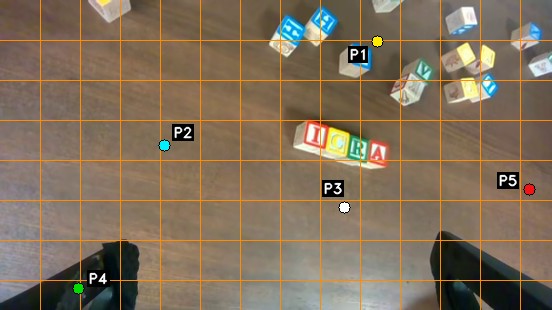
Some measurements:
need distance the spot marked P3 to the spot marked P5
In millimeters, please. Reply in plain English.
Roughly 390 millimeters.
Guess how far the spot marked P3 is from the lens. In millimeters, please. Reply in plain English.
I'd estimate 367 millimeters.
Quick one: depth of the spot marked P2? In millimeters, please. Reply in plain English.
Around 301 millimeters.
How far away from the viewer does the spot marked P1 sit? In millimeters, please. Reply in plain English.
Somewhere near 422 millimeters.
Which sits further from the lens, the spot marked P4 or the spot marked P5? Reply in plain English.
The spot marked P5 is further.
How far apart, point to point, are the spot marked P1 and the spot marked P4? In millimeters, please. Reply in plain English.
~456 millimeters
